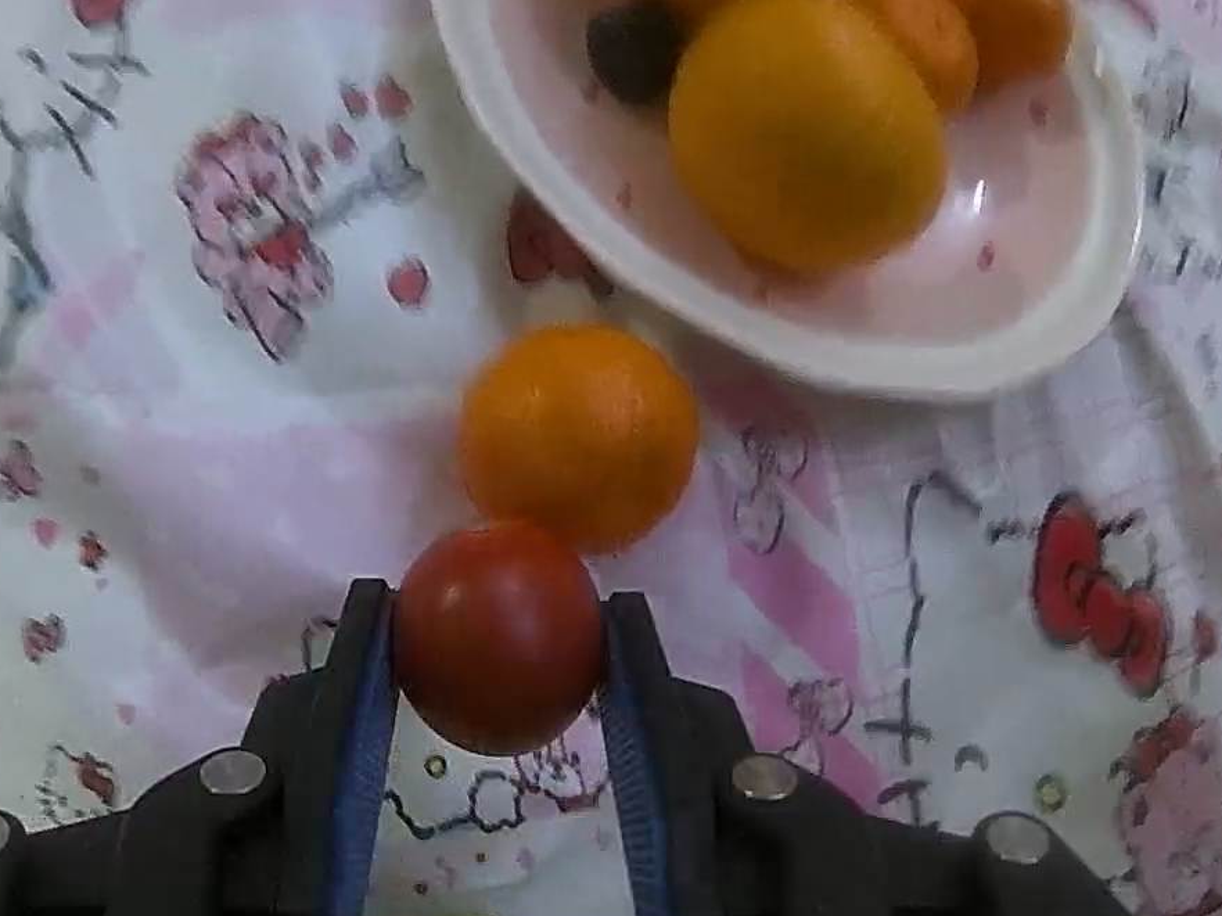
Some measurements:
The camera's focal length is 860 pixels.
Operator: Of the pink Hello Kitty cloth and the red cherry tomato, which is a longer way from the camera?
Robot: pink Hello Kitty cloth
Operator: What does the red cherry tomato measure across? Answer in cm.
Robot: 2.7
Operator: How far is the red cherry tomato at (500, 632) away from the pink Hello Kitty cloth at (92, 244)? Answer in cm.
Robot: 11.1
